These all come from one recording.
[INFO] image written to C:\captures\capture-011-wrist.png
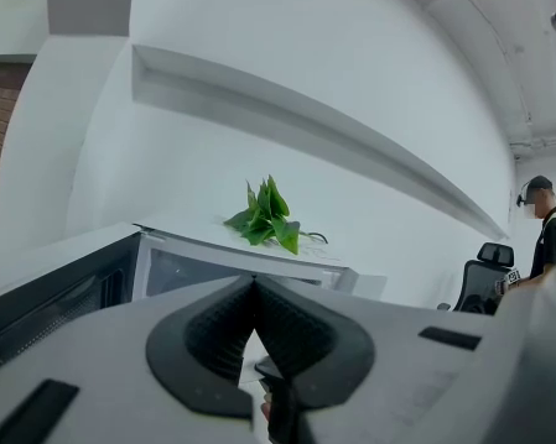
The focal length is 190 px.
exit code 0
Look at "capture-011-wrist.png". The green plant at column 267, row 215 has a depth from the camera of 33.9 cm.
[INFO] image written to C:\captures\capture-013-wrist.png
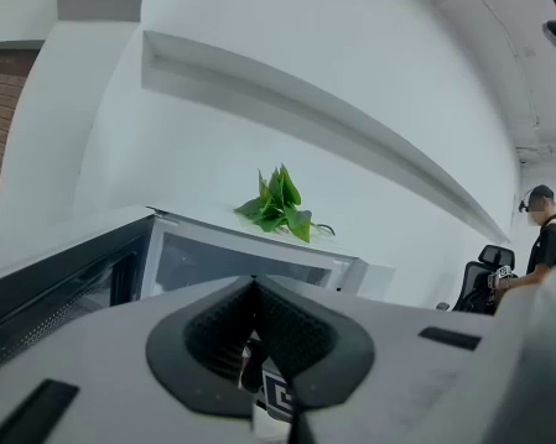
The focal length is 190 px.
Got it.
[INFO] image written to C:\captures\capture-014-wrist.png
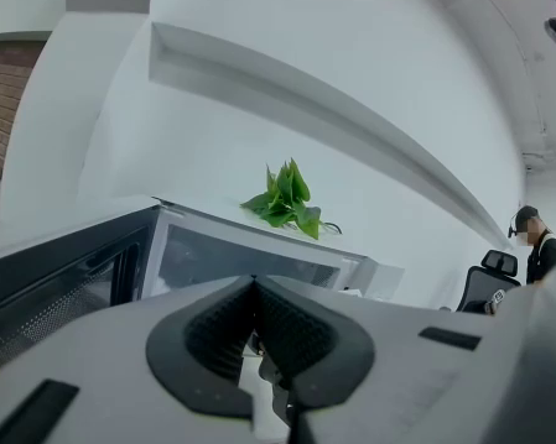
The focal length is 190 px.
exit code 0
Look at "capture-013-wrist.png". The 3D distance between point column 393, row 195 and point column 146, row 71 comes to 126.2 cm.
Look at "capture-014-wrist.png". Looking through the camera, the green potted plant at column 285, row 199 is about 32.9 cm away.
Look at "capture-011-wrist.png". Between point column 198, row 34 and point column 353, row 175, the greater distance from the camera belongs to point column 353, row 175.
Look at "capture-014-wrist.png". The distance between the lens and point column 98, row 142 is 34.9 cm.
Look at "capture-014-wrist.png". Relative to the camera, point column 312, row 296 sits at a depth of 9.2 cm.
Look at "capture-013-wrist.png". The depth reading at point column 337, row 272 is 32.1 cm.
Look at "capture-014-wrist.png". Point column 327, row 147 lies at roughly 72.1 cm from the camera.
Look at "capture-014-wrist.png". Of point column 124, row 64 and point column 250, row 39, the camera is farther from point column 250, row 39.
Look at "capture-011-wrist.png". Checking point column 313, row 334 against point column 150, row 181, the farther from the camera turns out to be point column 150, row 181.
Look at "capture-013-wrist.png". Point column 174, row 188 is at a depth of 59.0 cm.
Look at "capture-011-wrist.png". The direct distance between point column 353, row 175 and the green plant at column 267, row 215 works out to 65.4 cm.
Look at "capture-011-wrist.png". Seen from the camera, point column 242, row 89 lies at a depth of 56.4 cm.
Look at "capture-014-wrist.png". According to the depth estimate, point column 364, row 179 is 81.3 cm from the camera.
